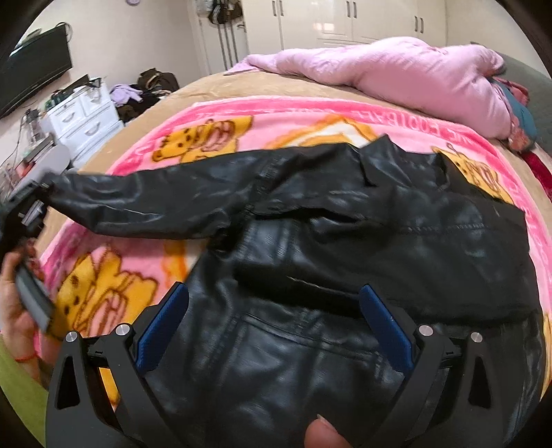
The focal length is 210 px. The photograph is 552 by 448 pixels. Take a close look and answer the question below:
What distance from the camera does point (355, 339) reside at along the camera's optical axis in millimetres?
142

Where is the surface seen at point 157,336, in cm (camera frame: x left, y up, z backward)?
(4.9, -4.6, -7.0)

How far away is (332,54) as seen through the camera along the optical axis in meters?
0.653

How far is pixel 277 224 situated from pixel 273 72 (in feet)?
4.134

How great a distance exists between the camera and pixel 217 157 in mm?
322

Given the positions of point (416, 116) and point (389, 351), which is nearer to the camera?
point (389, 351)

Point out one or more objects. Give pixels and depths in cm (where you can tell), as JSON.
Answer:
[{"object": "white drawer chest", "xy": [86, 117]}, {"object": "pink quilt", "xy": [397, 69], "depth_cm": 45.9}, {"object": "pink cartoon blanket", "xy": [214, 114], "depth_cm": 51.0}, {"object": "black leather jacket", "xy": [311, 221], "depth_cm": 19.2}]

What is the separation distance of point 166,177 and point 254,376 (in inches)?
11.89

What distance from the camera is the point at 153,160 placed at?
380mm

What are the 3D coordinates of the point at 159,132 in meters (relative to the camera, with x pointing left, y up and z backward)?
(0.313, 0.256, -0.473)

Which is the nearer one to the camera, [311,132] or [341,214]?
[341,214]

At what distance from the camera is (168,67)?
6.116ft

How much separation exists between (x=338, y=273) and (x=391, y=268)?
2.29 inches

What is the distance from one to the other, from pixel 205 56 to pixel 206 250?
11.569 ft

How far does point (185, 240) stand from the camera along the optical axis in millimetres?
239

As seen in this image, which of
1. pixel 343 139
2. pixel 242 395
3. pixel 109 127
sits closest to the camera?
pixel 242 395

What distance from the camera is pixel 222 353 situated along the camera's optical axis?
143 millimetres

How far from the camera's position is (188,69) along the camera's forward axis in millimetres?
2255
